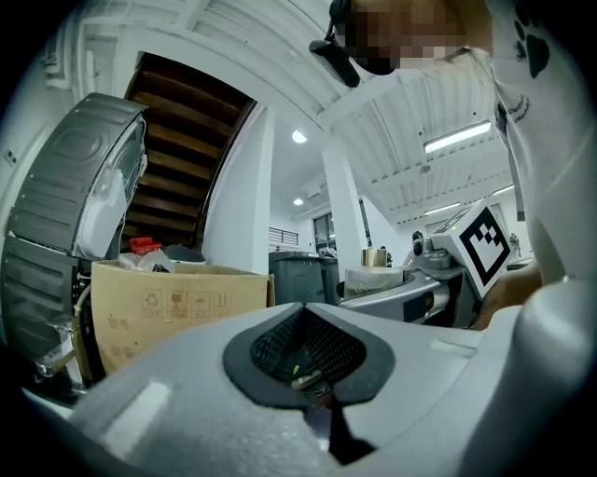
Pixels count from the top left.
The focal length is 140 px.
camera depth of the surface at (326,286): 1488 millimetres
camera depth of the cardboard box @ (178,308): 253 millimetres
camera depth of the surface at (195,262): 1028 millimetres
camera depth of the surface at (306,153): 4058 millimetres
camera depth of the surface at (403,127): 1392 millimetres
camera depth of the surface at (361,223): 1300 millimetres
